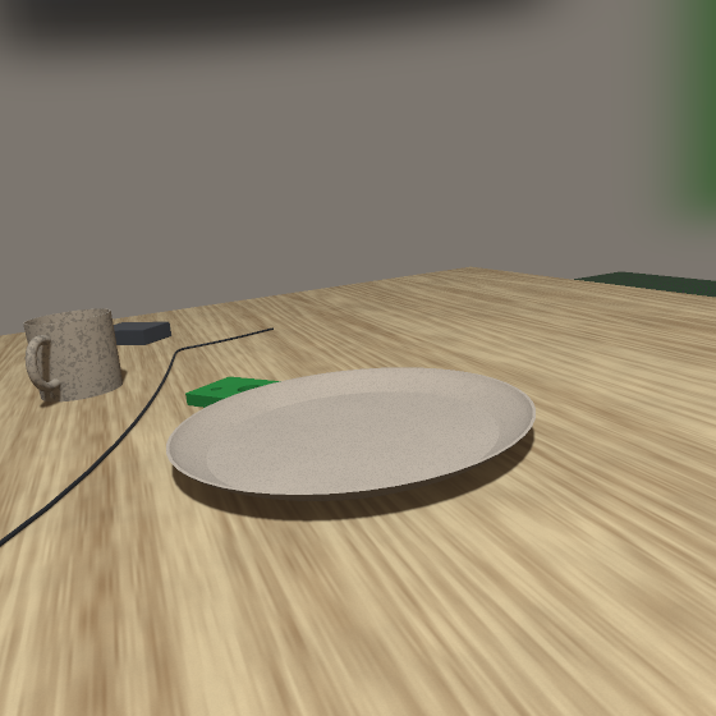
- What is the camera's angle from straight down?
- 76°.
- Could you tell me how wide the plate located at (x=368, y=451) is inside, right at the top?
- 26 cm.
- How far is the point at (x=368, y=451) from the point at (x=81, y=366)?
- 37 cm.
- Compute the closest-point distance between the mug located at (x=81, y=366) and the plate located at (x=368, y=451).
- 20 cm.
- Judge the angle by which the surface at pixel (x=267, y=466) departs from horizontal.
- 0°.
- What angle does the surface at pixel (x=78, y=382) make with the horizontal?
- 89°.
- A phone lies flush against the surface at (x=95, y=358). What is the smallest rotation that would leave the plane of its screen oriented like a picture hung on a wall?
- 1°.
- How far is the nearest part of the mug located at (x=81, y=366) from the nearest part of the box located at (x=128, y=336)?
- 18 cm.
